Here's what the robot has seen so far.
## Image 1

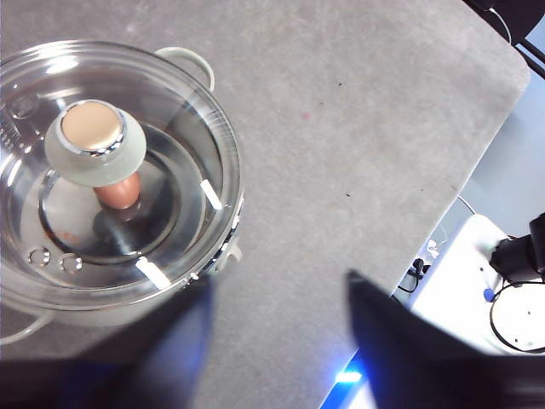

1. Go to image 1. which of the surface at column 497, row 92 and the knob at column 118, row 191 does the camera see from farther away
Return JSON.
{"result": "surface at column 497, row 92"}
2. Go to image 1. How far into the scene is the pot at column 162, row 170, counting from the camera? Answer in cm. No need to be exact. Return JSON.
{"result_cm": 46}
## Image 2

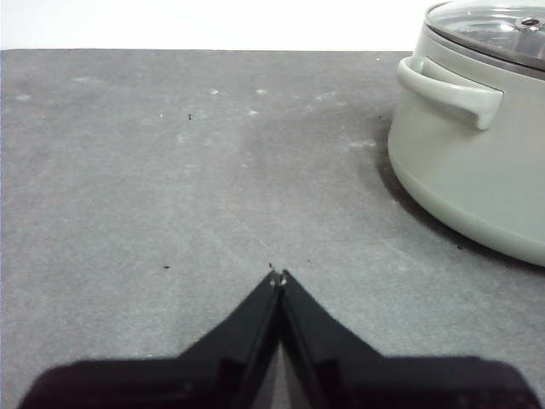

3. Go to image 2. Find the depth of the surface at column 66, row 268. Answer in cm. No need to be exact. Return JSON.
{"result_cm": 27}
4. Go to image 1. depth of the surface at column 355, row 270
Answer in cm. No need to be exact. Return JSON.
{"result_cm": 51}
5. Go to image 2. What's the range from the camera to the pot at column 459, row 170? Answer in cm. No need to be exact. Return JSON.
{"result_cm": 27}
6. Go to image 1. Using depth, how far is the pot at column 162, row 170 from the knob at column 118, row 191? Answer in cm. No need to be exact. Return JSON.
{"result_cm": 8}
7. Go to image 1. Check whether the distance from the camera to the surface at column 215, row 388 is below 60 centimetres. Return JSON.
{"result": true}
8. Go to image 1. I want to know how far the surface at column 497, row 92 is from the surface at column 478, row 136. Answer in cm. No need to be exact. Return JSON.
{"result_cm": 11}
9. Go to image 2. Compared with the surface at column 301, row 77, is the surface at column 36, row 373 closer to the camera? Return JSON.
{"result": true}
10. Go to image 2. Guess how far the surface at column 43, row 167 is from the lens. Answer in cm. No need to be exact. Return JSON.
{"result_cm": 36}
